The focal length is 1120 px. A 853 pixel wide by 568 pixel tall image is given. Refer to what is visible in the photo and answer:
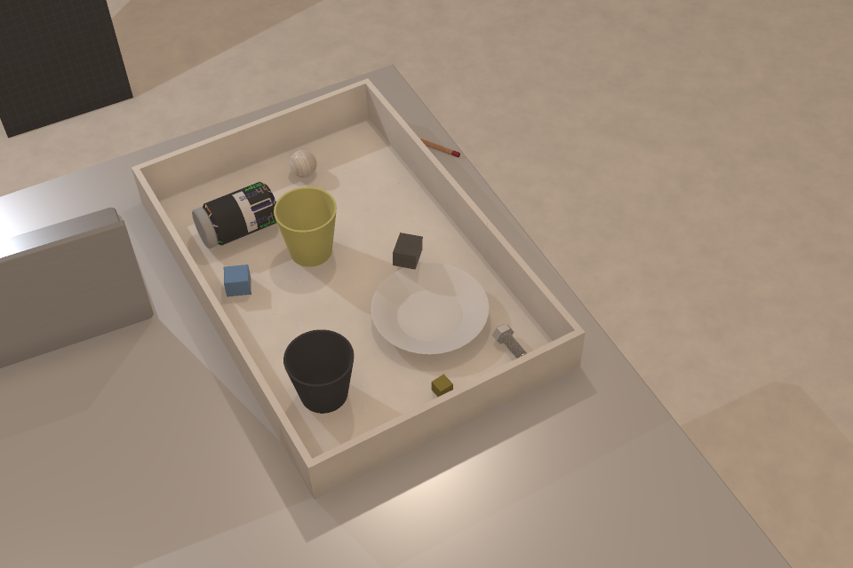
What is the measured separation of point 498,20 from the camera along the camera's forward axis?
3.115 metres

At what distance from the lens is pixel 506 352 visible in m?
1.524

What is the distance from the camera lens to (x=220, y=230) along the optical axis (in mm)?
1615

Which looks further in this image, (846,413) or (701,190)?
(701,190)

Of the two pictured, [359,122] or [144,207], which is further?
[359,122]

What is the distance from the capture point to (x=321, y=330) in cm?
145.1

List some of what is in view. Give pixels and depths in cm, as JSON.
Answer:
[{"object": "cup", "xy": [305, 216], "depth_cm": 164.3}, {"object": "ball", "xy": [303, 163], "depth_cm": 172.0}]

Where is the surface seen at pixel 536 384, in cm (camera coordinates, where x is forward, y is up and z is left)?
(148.1, -13.3, -14.5)

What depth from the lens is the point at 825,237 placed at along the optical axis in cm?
256.8

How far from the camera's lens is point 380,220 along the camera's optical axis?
1688mm

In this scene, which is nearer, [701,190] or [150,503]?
[150,503]

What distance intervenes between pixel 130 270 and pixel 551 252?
1.275 m

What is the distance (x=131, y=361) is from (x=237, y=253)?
0.756ft

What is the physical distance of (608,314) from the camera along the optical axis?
95.72 inches

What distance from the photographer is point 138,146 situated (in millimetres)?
2804

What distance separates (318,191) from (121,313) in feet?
1.065

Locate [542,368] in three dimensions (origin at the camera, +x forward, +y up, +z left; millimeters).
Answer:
(1460, -111, -151)

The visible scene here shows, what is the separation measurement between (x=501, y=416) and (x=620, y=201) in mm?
1299
